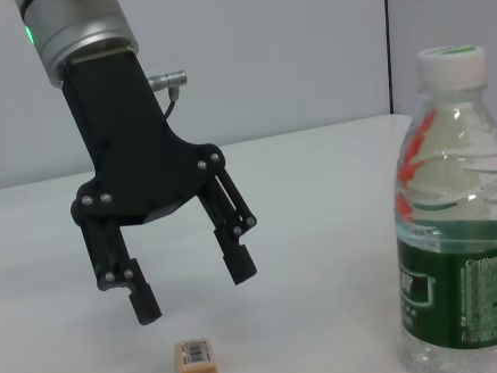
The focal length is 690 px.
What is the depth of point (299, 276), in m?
0.53
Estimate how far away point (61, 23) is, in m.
0.39
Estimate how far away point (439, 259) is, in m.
0.36
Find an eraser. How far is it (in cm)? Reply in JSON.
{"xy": [198, 362], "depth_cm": 40.7}
